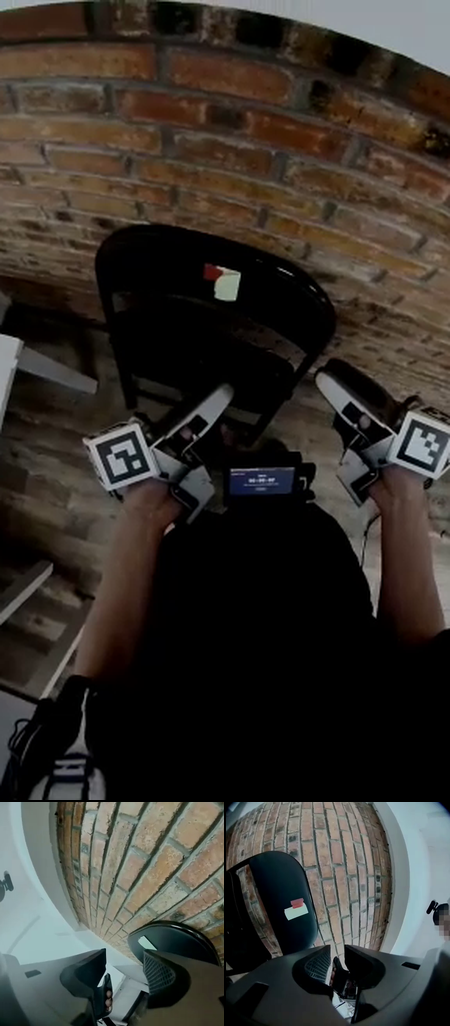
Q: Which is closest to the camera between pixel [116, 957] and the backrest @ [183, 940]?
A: The backrest @ [183, 940] is closer.
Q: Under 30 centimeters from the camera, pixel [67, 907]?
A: no
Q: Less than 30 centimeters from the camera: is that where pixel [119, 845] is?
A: yes
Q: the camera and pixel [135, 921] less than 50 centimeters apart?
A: yes
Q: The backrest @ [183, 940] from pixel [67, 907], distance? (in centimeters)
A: Best guess: 71.5 centimeters.
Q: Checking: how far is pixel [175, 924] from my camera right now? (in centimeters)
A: 15.3 centimeters from the camera.
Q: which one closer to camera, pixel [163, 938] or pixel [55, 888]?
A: Looks like pixel [163, 938].
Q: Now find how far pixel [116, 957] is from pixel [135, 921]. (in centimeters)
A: I get 84.7 centimeters.
